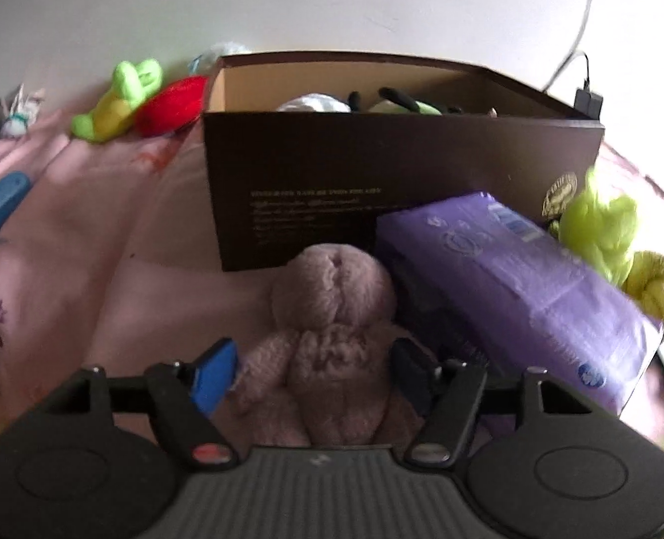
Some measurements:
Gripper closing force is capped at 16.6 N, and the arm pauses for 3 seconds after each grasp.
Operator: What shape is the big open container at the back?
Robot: Rectangular, like a box
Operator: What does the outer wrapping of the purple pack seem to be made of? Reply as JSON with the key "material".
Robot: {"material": "plastic"}
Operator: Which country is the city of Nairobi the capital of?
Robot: Nairobi is the capital of Kenya.
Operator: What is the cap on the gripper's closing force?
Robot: 16.6 N
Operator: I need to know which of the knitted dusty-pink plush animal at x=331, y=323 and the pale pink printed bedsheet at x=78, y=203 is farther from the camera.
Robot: pale pink printed bedsheet
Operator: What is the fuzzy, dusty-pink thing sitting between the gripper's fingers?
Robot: It looks like a plush stuffed toy.
